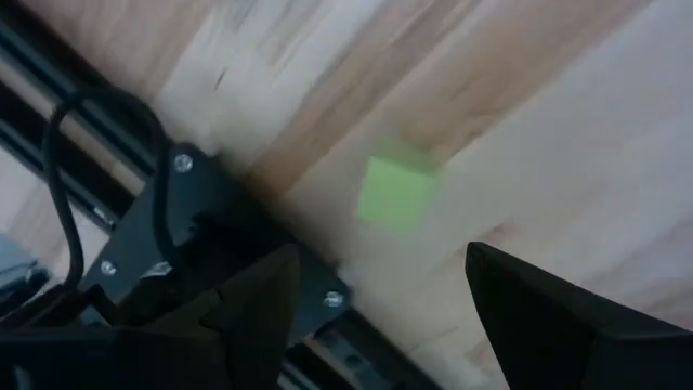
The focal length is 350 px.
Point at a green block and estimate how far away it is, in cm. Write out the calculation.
Position in the image: (401, 182)
Edge pixels: (365, 177), (430, 196)
Apparent size = sqrt((430 - 365)^2 + (196 - 177)^2) = 68 px
True size: about 3.0 cm
Distance from the camera = focal length * true size / apparent size = 350 * 3.0 / 68 = 15.4 cm
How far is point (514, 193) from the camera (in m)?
0.175
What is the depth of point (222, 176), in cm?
18.3
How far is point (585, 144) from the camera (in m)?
0.159
